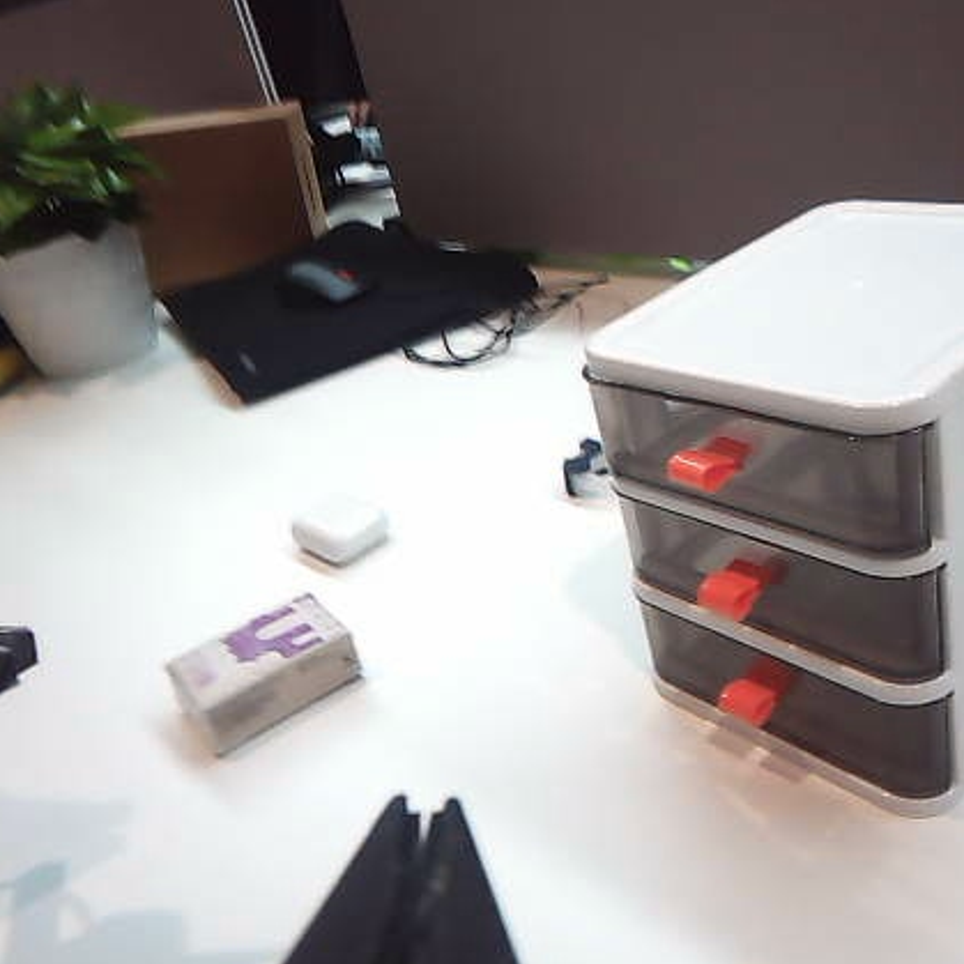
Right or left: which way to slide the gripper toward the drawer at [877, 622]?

Easy: right.

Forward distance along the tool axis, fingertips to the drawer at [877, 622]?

Roughly 19.4 centimetres ahead of the tips.

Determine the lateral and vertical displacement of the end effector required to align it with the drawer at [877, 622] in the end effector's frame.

The gripper should go 11.7 centimetres right and 14.4 centimetres down.

